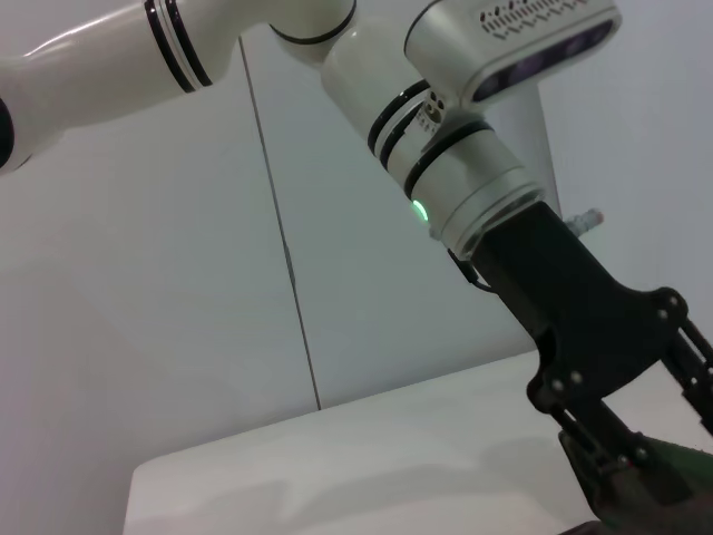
Estimate how far from the lens the spot at pixel column 58, row 358 is. Reply in plain English.
Answer:
Estimated at 75.8 centimeters.
What's the camera's distance to the spot at pixel column 111, row 455? Reply in plain English.
Answer:
78.9 centimeters from the camera.
From this vantage point, how far off is the spot at pixel column 196, row 152? Reply in plain English.
Answer:
About 76.6 centimeters from the camera.
Hey, which is nearer the camera, the spot at pixel column 235, row 302 or the spot at pixel column 419, row 128? Reply in plain English.
Answer:
The spot at pixel column 419, row 128 sits closer.
The spot at pixel column 579, row 155 — depth? Reply in plain English.
Answer:
Maybe 85.0 centimeters.
Camera-to-spot at pixel column 478, row 301 range? Reply in plain English.
Answer:
Somewhere near 91.0 centimeters.
Distance between the spot at pixel column 478, row 301 and the spot at pixel column 58, row 358 please
Reply in plain English.
Answer:
My estimate is 52.0 centimeters.
